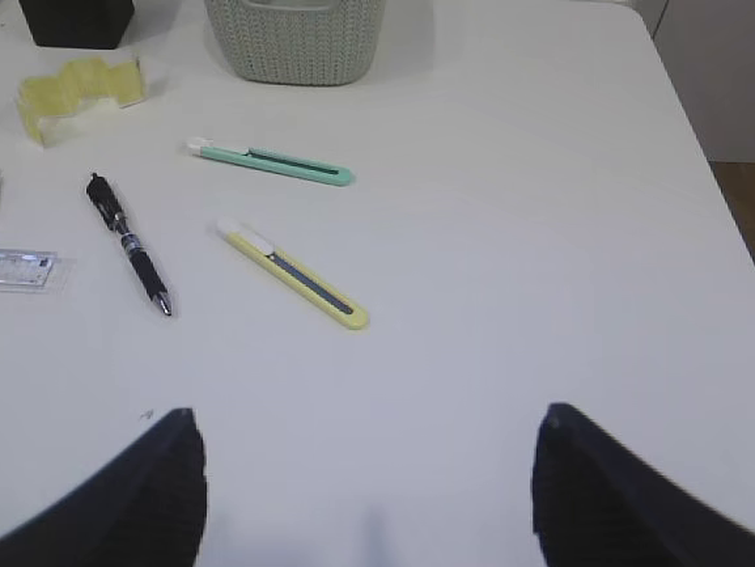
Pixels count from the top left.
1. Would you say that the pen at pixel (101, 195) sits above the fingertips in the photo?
Yes.
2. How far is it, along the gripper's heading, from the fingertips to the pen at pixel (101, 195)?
The pen at pixel (101, 195): 346 mm.
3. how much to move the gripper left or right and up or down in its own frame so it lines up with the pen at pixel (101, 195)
In the tool frame, pointing the fingers straight at the pen at pixel (101, 195) calls for a shift of 180 mm to the left and 55 mm down.
